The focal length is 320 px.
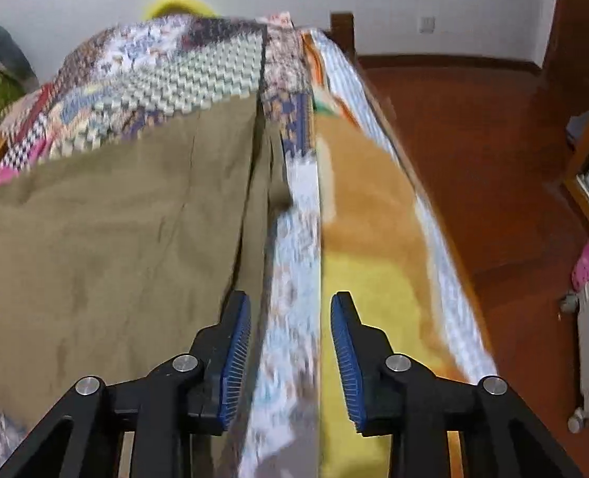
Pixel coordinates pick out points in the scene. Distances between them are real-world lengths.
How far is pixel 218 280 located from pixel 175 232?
2.66 inches

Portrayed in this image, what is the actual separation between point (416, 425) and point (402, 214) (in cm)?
26.4

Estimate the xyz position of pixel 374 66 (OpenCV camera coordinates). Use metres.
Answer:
(0.433, -0.912, 1.525)

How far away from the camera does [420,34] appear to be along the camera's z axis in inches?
54.46

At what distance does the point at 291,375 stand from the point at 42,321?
192 millimetres

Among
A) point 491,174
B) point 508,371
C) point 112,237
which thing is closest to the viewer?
point 112,237

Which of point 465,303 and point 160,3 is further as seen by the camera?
point 160,3

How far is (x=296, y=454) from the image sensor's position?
6.42 inches

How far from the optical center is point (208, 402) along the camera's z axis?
68mm

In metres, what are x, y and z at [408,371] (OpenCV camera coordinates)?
(0.029, 0.033, 0.073)

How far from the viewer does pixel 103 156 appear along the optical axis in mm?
306

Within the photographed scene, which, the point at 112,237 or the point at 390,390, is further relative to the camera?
the point at 112,237

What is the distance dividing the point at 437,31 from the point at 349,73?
1279mm

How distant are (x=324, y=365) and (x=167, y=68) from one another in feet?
1.87

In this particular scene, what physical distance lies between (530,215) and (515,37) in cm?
133.2

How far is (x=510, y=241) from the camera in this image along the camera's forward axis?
2.817ft

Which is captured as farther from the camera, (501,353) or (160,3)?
(160,3)

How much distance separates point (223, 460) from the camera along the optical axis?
161mm

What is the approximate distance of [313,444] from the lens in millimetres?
167

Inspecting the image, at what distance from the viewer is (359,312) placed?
229 mm

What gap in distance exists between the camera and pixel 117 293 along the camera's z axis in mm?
221

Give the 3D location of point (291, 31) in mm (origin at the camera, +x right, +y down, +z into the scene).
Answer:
(-4, -398, 534)

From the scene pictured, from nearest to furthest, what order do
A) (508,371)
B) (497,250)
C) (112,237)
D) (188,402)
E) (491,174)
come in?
1. (188,402)
2. (112,237)
3. (508,371)
4. (497,250)
5. (491,174)
